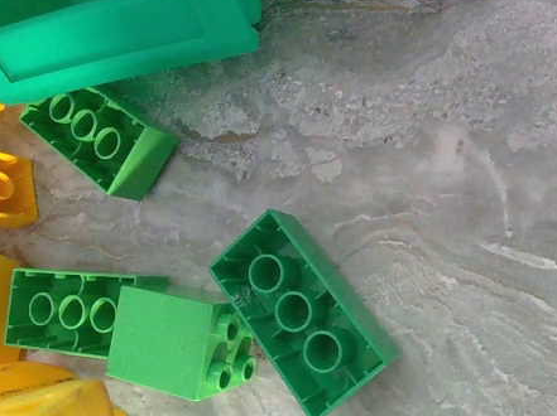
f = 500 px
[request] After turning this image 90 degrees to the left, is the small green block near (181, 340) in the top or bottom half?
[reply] bottom
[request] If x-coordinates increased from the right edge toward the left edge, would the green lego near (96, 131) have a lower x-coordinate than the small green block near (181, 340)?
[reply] no
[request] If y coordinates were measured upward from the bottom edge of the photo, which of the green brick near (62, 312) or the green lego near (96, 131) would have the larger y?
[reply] the green lego
